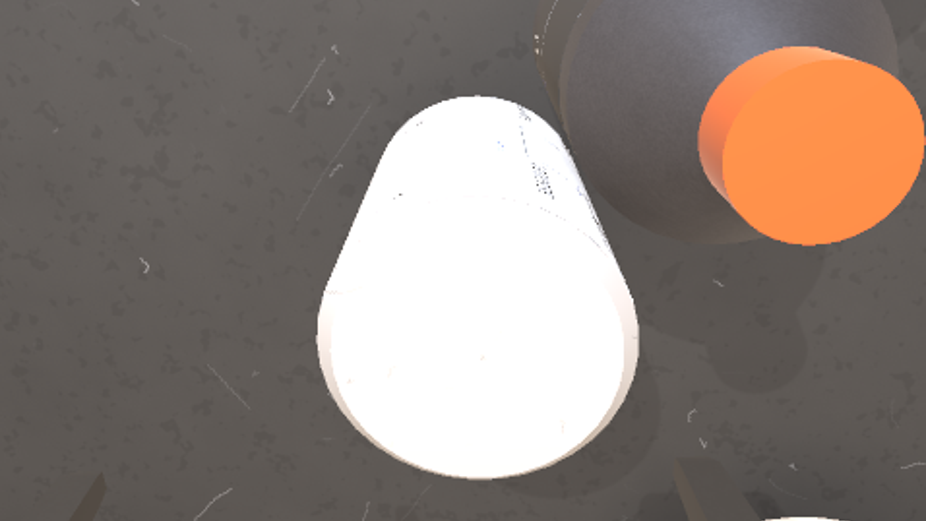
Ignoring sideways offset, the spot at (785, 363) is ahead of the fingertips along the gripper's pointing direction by 5 inches.
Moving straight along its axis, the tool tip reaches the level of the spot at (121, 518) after 6 inches.
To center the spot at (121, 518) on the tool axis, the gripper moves 5 inches to the left and 7 inches down.
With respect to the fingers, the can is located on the right.
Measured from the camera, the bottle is 5 inches away.
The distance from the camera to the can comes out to 6 inches.
